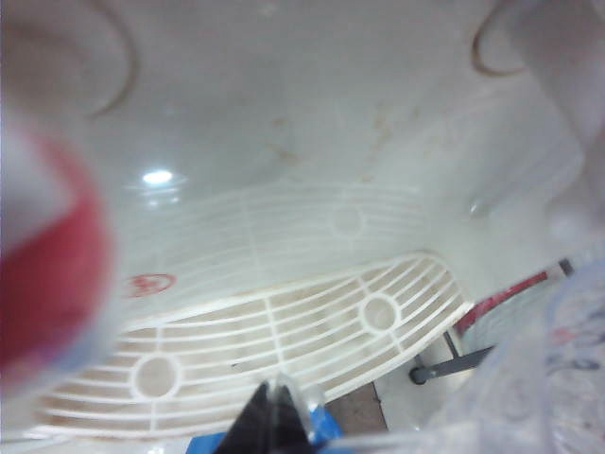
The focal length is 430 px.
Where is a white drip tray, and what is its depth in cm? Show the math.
Location: (285, 323)
Edge pixels: (37, 415), (462, 297)
Apparent size = sqrt((462 - 37)**2 + (415 - 297)**2) = 441 px
Physical size ~ 23.0 cm
Distance from the camera = focal length * physical size / apparent size = 430 * 23.0 / 441 = 22.4 cm
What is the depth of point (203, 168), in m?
0.113
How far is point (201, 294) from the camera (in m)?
0.216
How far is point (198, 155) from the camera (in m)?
0.107
